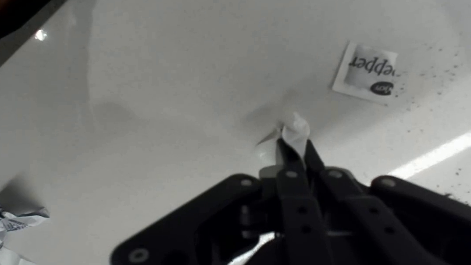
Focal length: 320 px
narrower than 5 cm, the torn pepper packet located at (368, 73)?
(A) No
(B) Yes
B
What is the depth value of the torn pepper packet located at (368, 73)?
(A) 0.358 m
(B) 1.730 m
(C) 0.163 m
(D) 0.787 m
C
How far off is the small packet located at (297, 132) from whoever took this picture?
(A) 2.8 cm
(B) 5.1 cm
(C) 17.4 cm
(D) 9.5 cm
C
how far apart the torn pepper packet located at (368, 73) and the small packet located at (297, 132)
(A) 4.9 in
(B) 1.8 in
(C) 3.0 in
B
